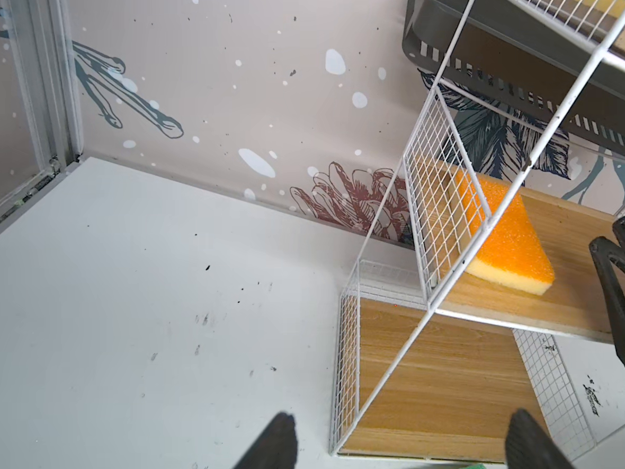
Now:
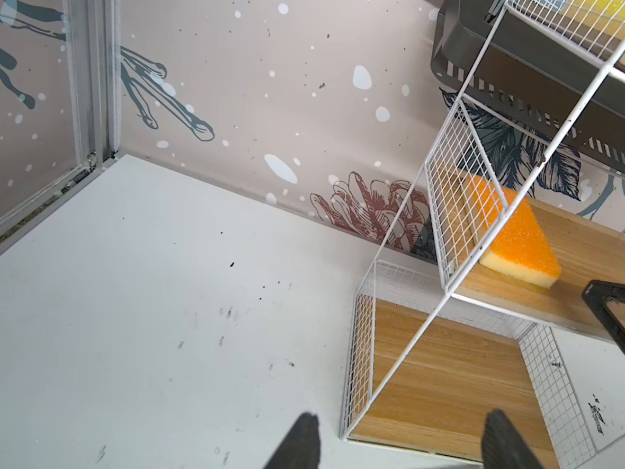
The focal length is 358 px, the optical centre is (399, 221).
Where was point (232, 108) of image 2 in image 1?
[200, 102]
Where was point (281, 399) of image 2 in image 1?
[263, 406]
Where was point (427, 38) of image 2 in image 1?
[401, 16]
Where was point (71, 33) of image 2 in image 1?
[13, 30]
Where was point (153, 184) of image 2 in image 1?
[121, 187]
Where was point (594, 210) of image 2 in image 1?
[584, 188]
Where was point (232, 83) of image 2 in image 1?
[196, 75]
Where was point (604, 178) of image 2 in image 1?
[593, 156]
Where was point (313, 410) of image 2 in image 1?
[291, 411]
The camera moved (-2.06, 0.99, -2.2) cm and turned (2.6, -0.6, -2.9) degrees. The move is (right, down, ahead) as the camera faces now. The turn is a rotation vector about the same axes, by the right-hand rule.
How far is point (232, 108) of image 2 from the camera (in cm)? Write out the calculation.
Same point in image 1: (200, 102)
Lens distortion: small, but non-square pixels can throw off triangulation
Depth ≈ 56.5 cm
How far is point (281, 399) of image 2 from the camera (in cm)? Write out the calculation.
Same point in image 1: (263, 406)
Lens distortion: small, but non-square pixels can throw off triangulation
Depth ≈ 39.8 cm
